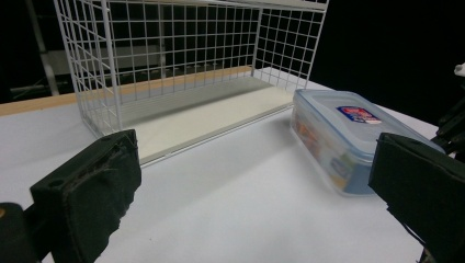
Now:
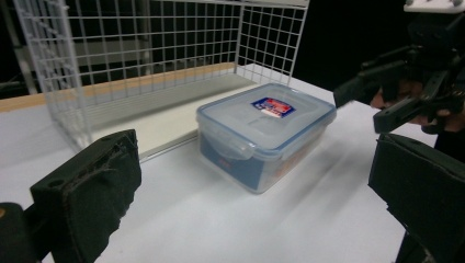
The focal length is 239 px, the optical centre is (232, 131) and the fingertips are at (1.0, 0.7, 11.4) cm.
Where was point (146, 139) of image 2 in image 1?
[168, 137]
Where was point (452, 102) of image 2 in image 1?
out of view
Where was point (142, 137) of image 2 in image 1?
[164, 135]
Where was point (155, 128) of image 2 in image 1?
[176, 127]
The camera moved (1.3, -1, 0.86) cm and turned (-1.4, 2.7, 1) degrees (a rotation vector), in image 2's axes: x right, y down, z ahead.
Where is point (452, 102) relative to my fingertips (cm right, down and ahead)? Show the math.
Same point in image 1: out of view, so can't triangulate
Estimated depth ≈ 21.9 cm
Right of the camera ≈ 20.4 cm
Down from the camera ≈ -2.7 cm
From the fingertips = (right, down, depth) - fingertips = (20.4, -2.7, 21.9) - (1.0, 0.7, 11.4) = (19.4, -3.4, 10.5) cm
Is that point where the fingertips would close? no
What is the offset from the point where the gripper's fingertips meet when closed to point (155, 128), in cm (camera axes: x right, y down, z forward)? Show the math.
Same point in image 1: (176, 127)
Lens distortion: small
Corrected for the turn = (176, 127) rotated by (1.4, -2.7, -1) degrees = (164, 122)
Shift in x = 164 - 155 = 9 px, too small to triangulate
Estimated depth ≈ 34.6 cm
Right of the camera ≈ -11.3 cm
Down from the camera ≈ -0.4 cm
From the fingertips = (right, down, depth) - fingertips = (-11.3, -0.4, 34.6) - (1.0, 0.7, 11.4) = (-12.3, -1.1, 23.2) cm
Is that point where the fingertips would close? no
